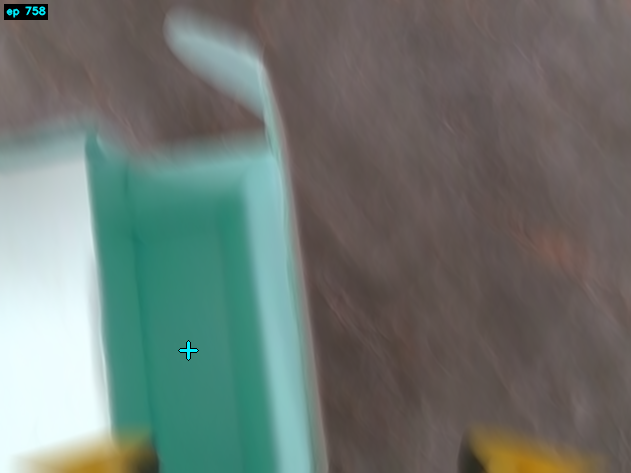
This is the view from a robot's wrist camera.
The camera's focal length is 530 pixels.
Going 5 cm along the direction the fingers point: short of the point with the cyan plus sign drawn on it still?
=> Yes
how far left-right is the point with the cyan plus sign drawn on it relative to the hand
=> Left by 5.2 cm
